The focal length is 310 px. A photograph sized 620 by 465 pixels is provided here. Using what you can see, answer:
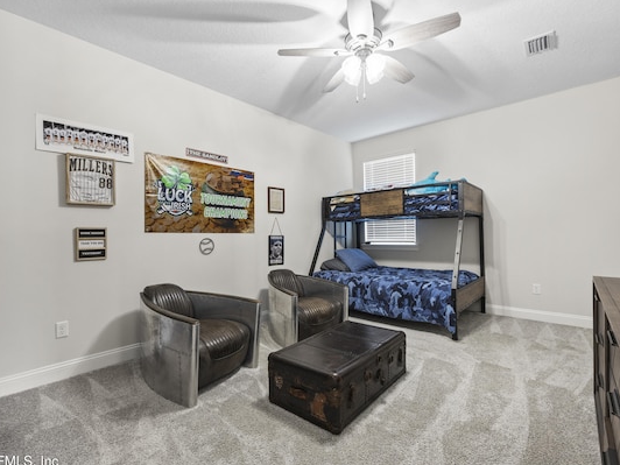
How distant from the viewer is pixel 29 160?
2162 millimetres

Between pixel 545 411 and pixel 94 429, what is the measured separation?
8.44ft

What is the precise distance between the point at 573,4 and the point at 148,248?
369cm

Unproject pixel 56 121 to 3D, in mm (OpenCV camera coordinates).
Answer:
(-1885, -822, 2276)

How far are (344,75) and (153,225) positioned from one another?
2.08 m

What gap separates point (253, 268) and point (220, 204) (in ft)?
2.79

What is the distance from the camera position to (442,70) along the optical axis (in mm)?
2957

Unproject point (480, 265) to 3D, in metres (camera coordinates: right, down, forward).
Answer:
(2.14, 0.41, 3.94)

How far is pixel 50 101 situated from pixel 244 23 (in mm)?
1538

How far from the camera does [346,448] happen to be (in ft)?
5.04

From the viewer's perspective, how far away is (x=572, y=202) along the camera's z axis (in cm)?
345

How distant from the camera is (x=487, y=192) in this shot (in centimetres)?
397

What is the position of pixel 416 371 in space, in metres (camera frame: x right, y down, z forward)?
(0.81, 1.06, 2.39)

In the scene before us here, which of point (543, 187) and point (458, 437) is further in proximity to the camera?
point (543, 187)

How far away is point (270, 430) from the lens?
1671mm

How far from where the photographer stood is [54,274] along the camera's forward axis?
7.39ft

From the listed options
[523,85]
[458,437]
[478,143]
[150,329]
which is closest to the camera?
[458,437]

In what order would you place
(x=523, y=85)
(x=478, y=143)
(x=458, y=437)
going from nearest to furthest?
1. (x=458, y=437)
2. (x=523, y=85)
3. (x=478, y=143)

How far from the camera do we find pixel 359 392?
179 centimetres

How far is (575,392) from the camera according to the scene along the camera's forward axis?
2046 mm

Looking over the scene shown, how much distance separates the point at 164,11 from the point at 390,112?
2.72 metres

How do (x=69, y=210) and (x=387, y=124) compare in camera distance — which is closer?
(x=69, y=210)

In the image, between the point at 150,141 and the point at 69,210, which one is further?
the point at 150,141
